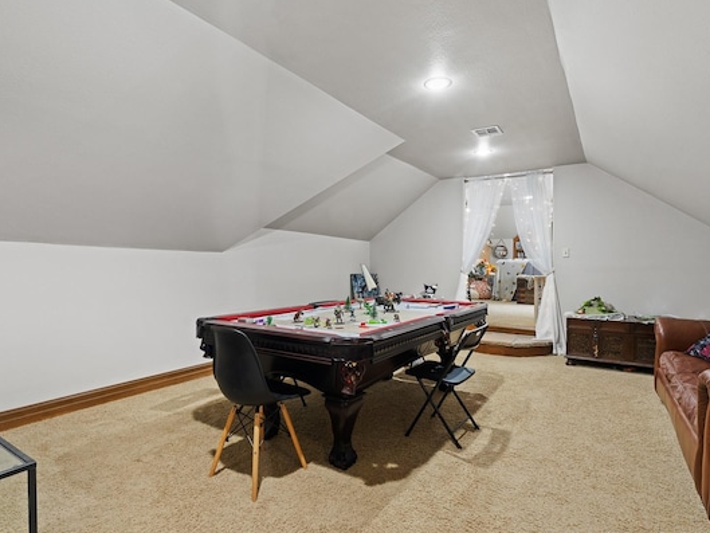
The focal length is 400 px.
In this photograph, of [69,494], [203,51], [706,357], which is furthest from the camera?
[706,357]

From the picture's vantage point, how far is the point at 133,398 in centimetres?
368

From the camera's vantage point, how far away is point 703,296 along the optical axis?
15.0 feet

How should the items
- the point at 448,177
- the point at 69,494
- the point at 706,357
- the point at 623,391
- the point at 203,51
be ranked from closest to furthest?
the point at 69,494 < the point at 203,51 < the point at 706,357 < the point at 623,391 < the point at 448,177

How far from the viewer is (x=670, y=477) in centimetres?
227

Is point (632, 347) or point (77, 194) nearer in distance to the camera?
point (77, 194)

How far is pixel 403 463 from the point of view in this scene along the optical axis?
244 centimetres

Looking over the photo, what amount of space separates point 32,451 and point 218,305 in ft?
7.06

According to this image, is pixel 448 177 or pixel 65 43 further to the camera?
pixel 448 177

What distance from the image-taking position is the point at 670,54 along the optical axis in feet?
6.01

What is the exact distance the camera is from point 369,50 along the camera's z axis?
2.63 meters

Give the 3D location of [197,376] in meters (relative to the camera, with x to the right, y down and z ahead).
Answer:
(-1.67, 1.18, 4.34)

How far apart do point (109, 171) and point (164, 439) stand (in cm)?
196

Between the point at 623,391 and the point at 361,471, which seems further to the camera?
the point at 623,391

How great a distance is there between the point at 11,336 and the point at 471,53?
12.7 feet

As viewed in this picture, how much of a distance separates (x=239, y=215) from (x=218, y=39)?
2012 millimetres

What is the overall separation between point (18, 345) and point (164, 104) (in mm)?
2145

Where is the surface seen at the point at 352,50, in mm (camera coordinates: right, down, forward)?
(-14, -1403, 2633)

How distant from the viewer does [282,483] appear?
7.28 feet

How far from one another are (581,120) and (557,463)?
2.83 meters

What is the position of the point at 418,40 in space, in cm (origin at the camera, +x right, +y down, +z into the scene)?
(39, -140, 250)

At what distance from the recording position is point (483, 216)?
19.8 ft

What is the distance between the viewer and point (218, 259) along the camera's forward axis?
181 inches
